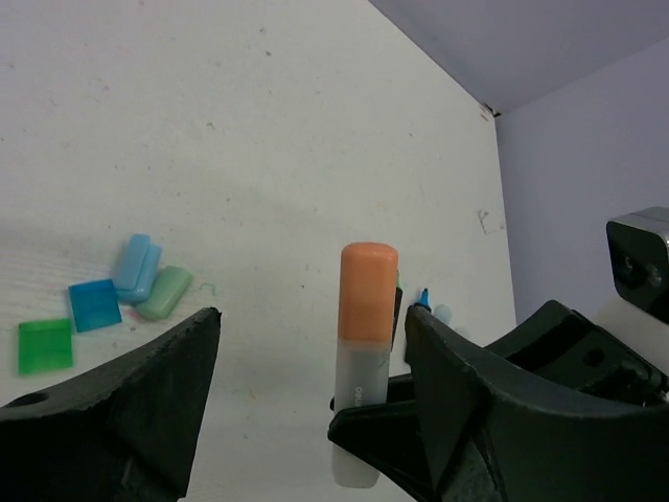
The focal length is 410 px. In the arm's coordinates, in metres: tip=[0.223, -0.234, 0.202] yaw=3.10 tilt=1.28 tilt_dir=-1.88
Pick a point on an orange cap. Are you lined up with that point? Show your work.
Orange cap: at (368, 272)
Going straight down, the gripper lands at: (145, 356)
Offset right in the picture ≈ 0.019 m
Offset up in the picture ≈ 0.021 m
Picture right, in the arm's axes = (cos(yaw), sin(yaw)) = (cos(3.10), sin(3.10)) = (-0.999, 0.042)
Picture up, in the arm's axes = (-sin(yaw), cos(yaw)) = (-0.042, -0.999)
Move = offset right · picture right + offset up · picture up = 0.019 · (-0.999, 0.042) + 0.021 · (-0.042, -0.999) = (-0.020, -0.020) m
Goal = tip + move = (0.223, -0.234) + (-0.020, -0.020) = (0.203, -0.254) m
Length of the move = √((-0.020)² + (-0.020)²) = 0.028 m
Lined up (within 0.02 m)? 0.028 ≥ 0.02, so no
